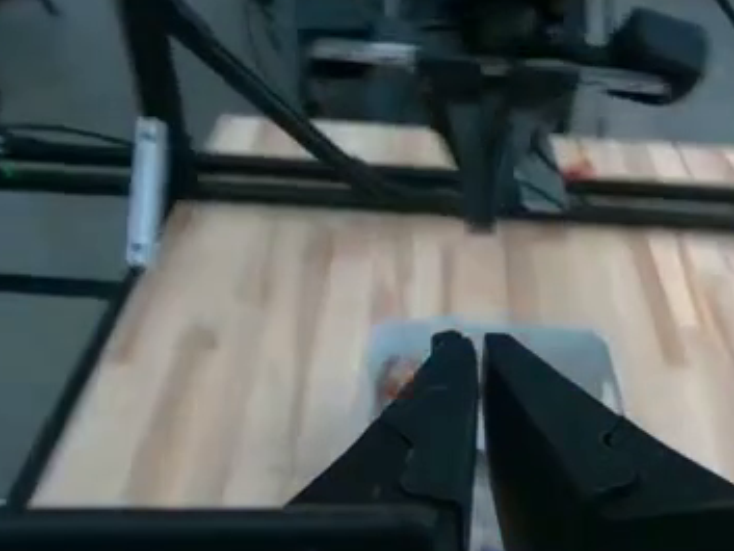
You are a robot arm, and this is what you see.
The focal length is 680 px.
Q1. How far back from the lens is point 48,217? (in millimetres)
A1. ~2094 mm

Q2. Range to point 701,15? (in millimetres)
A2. ~3325 mm

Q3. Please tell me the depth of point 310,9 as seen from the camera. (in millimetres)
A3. ~298 mm

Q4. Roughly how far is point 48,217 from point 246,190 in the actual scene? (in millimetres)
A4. ~1530 mm

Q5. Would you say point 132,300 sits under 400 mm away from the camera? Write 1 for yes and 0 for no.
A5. 0

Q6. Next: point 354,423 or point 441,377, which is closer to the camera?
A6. Point 441,377

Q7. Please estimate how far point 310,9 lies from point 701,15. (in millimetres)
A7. ~3710 mm

